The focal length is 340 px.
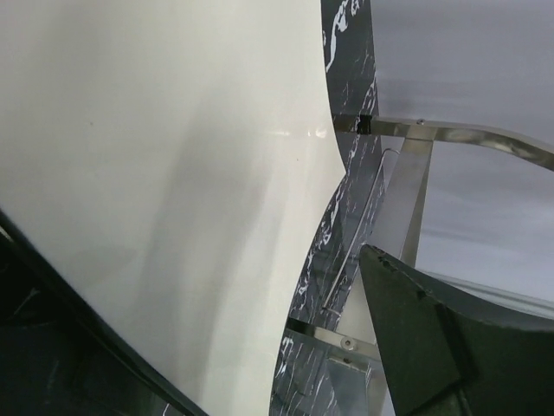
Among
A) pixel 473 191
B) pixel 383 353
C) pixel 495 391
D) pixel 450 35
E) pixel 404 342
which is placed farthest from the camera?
pixel 473 191

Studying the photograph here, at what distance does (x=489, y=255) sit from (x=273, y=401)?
1.868 feet

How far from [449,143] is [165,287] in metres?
0.442

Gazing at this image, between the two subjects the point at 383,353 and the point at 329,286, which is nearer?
the point at 383,353

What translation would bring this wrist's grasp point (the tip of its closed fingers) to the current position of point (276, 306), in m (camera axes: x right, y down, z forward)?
(0.001, 0.040, 0.060)

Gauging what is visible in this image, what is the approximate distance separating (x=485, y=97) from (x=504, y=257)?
41.3 centimetres

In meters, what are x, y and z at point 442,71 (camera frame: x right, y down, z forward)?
(0.182, -0.155, 0.370)

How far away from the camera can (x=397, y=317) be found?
0.110 meters

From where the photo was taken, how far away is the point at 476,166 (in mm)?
470

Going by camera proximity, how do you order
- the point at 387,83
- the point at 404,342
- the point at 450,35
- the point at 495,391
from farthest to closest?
the point at 387,83, the point at 450,35, the point at 404,342, the point at 495,391

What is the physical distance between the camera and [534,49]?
0.314m

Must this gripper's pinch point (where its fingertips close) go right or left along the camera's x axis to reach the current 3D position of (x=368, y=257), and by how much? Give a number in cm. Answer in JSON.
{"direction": "right", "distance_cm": 4.1}

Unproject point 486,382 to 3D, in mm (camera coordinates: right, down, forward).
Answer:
(40, 33, 65)

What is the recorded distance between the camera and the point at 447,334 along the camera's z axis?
0.260ft

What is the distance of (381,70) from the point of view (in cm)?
40.0

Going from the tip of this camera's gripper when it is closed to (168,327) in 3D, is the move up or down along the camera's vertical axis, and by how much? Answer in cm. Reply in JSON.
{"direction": "down", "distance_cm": 2.5}

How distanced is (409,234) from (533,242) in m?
0.408

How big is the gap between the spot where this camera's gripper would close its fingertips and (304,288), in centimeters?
18.0

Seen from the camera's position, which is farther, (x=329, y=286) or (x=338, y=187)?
(x=329, y=286)

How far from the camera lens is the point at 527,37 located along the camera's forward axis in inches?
12.13

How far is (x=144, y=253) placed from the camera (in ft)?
0.436

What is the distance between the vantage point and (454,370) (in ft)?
0.249

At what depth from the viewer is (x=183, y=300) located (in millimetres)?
144

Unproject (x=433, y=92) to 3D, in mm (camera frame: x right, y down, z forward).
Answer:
(184, -141, 398)

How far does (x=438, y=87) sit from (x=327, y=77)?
7.51 inches

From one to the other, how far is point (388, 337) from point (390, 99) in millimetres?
381
